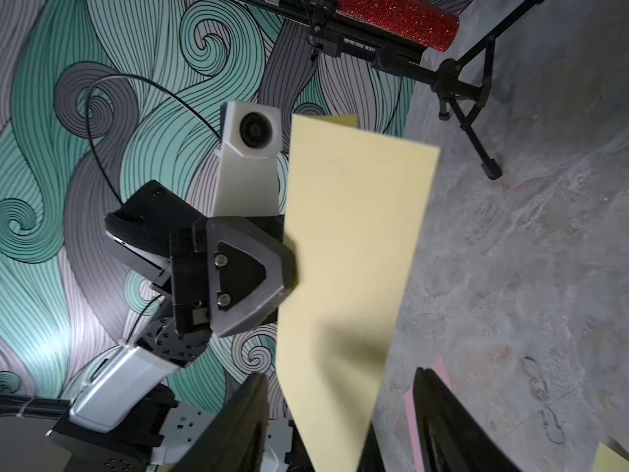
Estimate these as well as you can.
Query: How far away from the viewer does the spot at (461,240) sit? Give it in centimeters.
Result: 32.2
Query: What depth does the camera see the spot at (550,54) at? Give it in centimeters.
Result: 23.4
Query: Can you tell me which is farther away, the spot at (280,78) or the spot at (253,121)?
Result: spot at (280,78)
Query: How much distance separates the camera from the spot at (588,202)? Give it in centimeters.
Result: 18.2
Query: The spot at (376,242) is less than 9 cm from camera, true?
Result: Yes
Query: What's the depth of the spot at (100,136) in this frame? Give it in centimeters.
Result: 65.5
